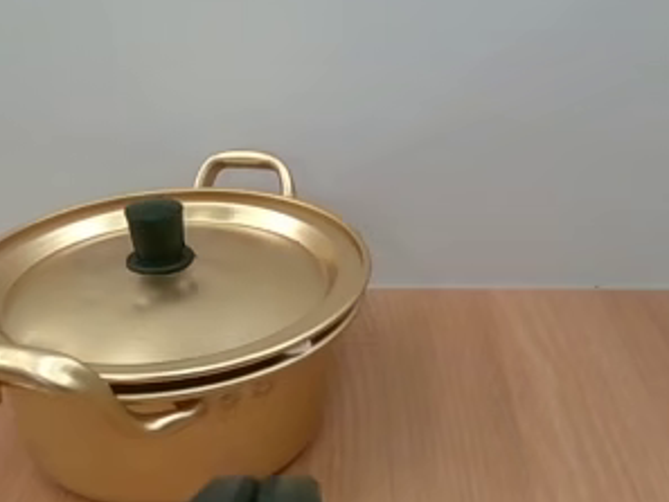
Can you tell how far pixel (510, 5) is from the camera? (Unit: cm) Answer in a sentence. The depth is 43.8 centimetres.
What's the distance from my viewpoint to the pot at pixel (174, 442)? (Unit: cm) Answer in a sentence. It's roughly 31.0 centimetres from the lens.
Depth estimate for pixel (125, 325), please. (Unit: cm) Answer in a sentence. I'd estimate 32.1 centimetres.
